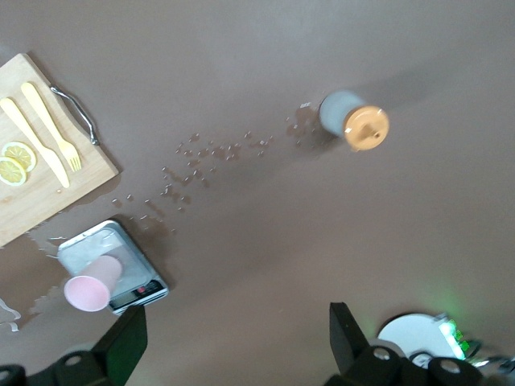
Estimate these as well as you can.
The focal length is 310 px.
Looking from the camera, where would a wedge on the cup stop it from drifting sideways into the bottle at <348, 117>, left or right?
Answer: right
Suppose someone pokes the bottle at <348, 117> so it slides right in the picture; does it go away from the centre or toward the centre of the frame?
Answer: away from the centre
